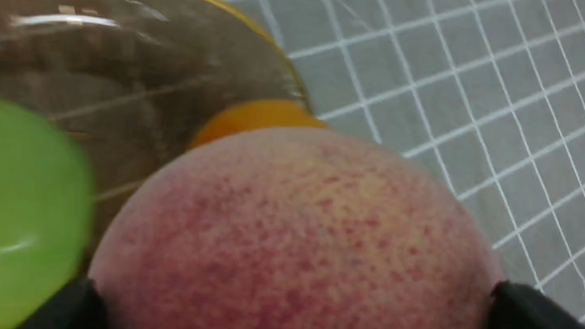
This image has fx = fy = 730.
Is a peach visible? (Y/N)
Y

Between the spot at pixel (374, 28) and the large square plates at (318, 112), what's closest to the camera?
no large square plates in view

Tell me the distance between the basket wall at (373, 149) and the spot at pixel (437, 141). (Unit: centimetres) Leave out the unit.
not in frame

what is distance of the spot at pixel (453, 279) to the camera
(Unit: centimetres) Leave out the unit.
11.1

